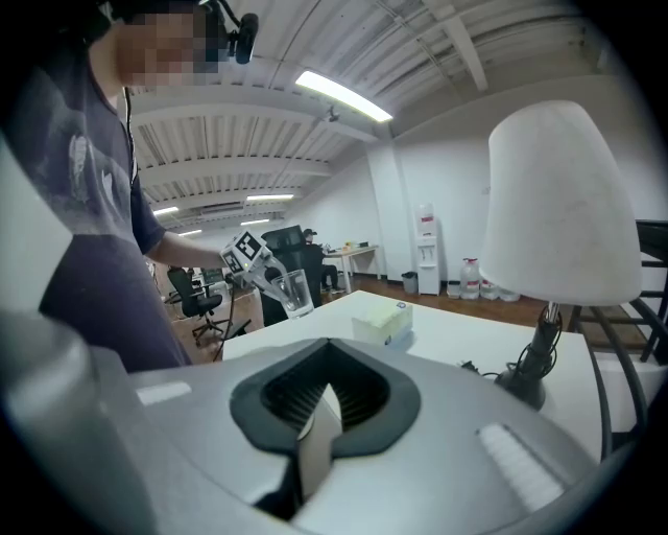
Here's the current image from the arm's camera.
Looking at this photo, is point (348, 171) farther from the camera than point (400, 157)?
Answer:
Yes.
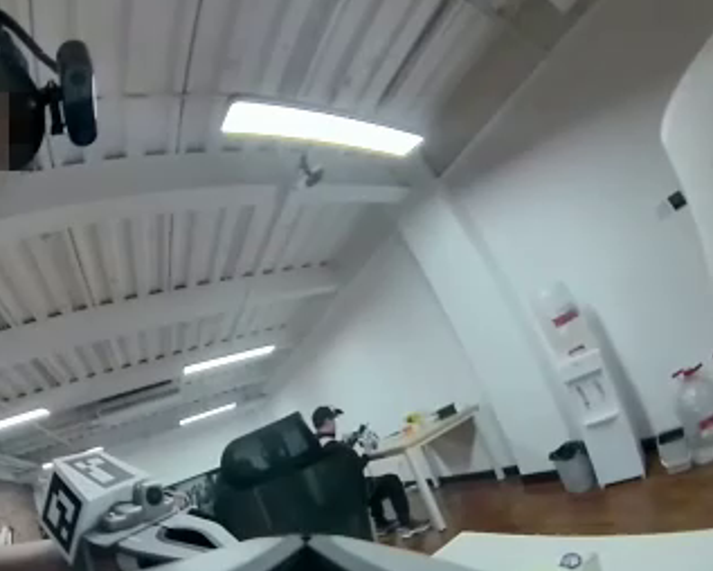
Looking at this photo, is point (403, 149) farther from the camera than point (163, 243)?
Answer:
No.
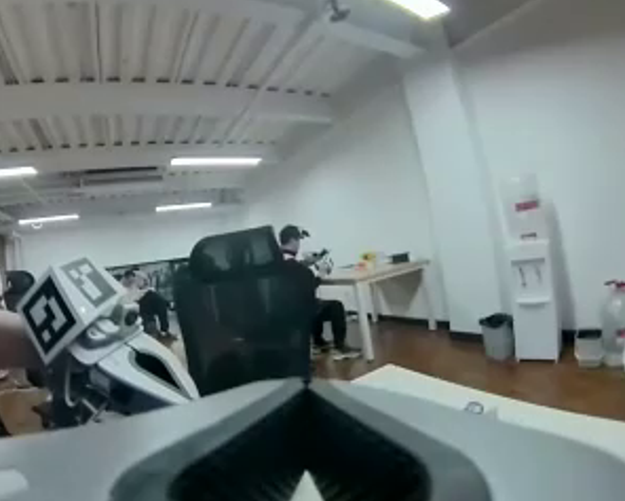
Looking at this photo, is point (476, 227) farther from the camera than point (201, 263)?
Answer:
Yes.
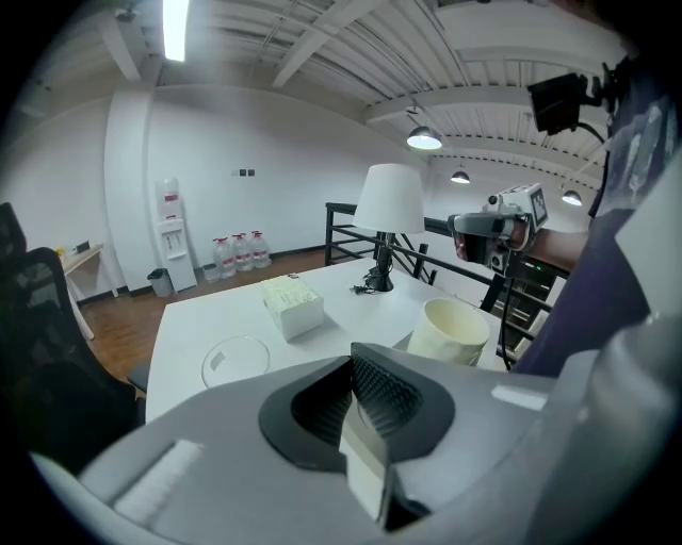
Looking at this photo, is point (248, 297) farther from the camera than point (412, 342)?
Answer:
Yes.
